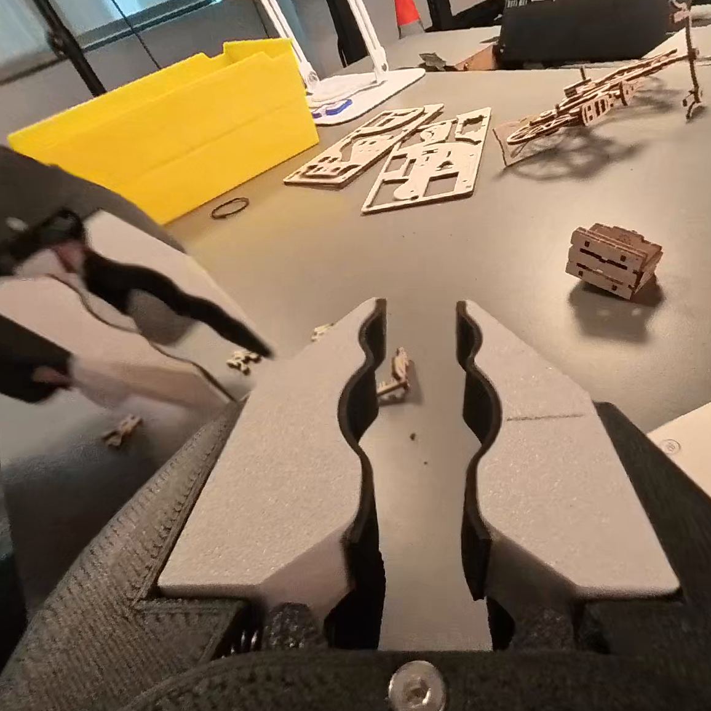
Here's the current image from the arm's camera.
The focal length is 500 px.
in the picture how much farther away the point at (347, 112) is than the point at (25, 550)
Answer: 14.0 inches.
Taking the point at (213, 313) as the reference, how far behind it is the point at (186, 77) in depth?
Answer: 16.0 inches.
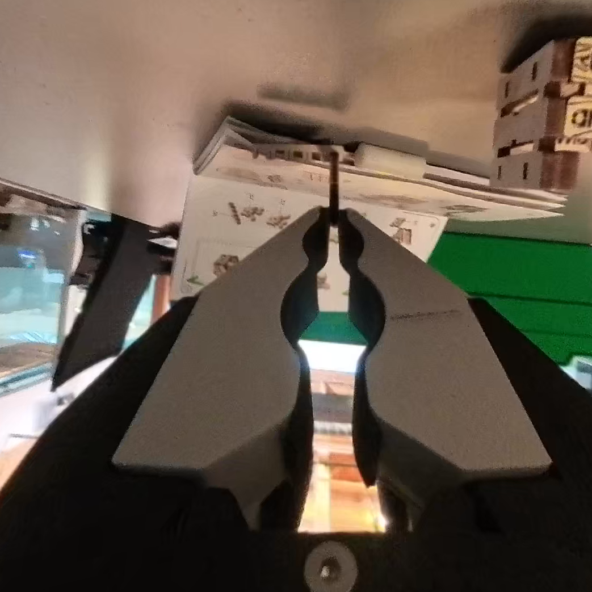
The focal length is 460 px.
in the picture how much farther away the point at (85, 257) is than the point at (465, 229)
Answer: 168.5 inches.
